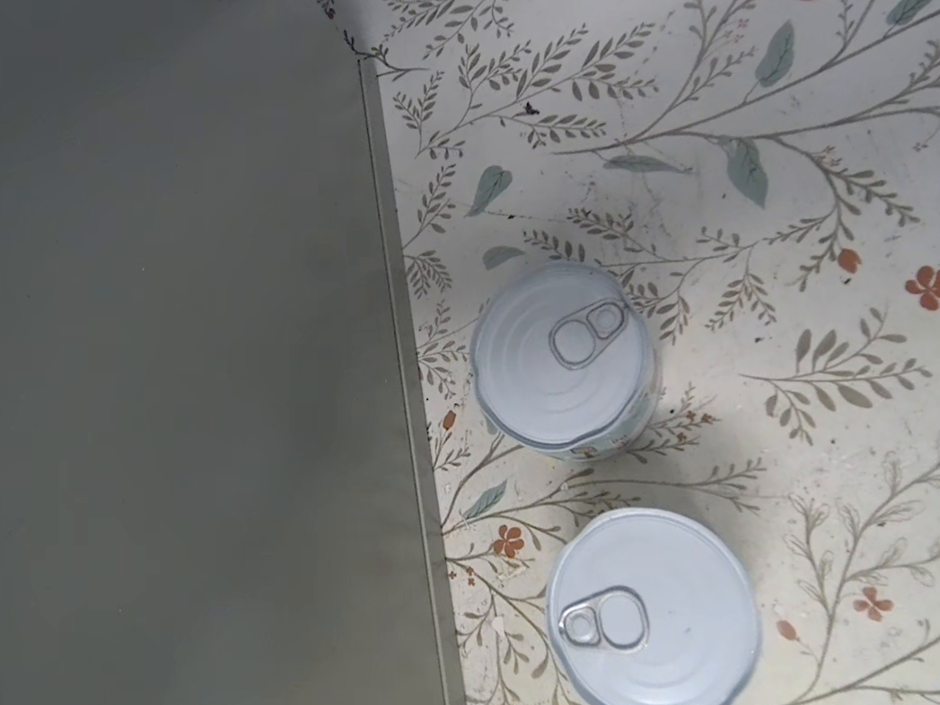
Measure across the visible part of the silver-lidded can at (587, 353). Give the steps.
Actual span ≈ 7.3 cm
Opposite edges: (487, 415), (643, 320)
Apparent span = √((643 - 487)² + (415 - 320)²) = 183 px
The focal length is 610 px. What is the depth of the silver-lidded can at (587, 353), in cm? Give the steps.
Distance from the camera = focal length · actual span / apparent span = 610 · 7.3 / 183 = 24.3 cm
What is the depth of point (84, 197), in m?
0.162
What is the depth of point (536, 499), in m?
0.307
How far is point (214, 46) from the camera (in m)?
0.234
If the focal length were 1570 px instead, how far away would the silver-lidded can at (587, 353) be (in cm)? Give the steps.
Distance from the camera = focal length · actual span / apparent span = 1570 · 7.3 / 183 = 62.6 cm
